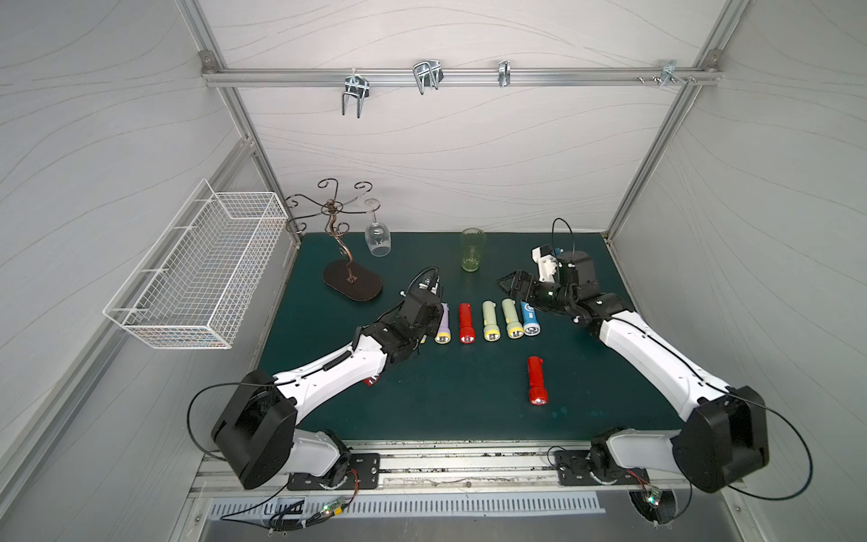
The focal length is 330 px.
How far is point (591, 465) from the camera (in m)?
0.732
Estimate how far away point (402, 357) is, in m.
0.617
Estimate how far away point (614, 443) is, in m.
0.636
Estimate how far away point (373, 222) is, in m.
0.895
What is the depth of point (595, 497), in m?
0.724
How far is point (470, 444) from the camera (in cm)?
81.7
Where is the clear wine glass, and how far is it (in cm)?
(379, 235), 91.5 cm
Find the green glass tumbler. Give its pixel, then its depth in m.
(471, 239), 1.060 m
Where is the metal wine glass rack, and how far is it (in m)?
(333, 209), 0.864 m
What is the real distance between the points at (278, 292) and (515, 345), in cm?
81.0
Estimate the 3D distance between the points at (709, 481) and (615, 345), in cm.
20.2
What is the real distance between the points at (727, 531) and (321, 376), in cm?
91.0
